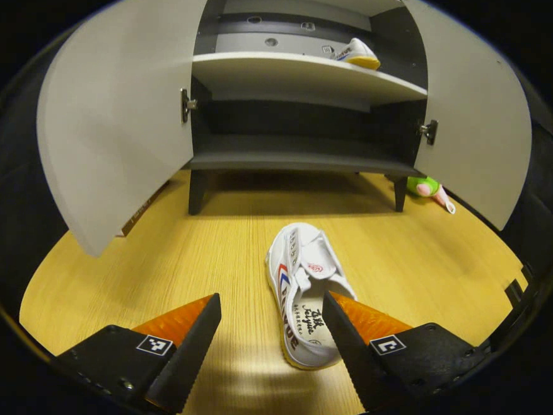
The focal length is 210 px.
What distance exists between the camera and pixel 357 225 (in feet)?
1.205

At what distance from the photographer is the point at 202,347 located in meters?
0.087

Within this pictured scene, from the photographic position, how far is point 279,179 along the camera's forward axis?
1.769 feet

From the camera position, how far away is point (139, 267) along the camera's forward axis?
0.240 m

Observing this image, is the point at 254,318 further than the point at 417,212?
No

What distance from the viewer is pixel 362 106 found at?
44.7 centimetres

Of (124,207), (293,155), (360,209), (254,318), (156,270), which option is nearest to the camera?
(124,207)

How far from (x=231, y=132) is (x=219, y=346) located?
54.0cm

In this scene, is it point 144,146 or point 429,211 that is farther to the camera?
point 429,211

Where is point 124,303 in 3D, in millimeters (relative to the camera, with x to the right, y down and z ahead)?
(-203, 142, 181)

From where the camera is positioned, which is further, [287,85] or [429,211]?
[429,211]

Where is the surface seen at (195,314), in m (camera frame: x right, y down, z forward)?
(-0.054, 0.080, 0.108)

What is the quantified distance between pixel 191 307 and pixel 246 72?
0.355 meters

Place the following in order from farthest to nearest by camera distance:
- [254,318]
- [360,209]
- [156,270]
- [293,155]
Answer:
[360,209], [293,155], [156,270], [254,318]

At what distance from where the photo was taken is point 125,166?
0.422 ft

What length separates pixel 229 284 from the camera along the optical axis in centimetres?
23.9

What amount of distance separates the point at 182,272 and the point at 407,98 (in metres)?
0.535

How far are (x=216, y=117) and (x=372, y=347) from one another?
0.573 metres

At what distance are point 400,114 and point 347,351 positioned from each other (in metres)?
0.489

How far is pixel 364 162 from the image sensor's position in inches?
12.67

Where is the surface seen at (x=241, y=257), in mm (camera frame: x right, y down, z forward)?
(-51, 82, 285)

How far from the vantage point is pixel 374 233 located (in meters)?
0.349

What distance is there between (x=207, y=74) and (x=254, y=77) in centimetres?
8.3
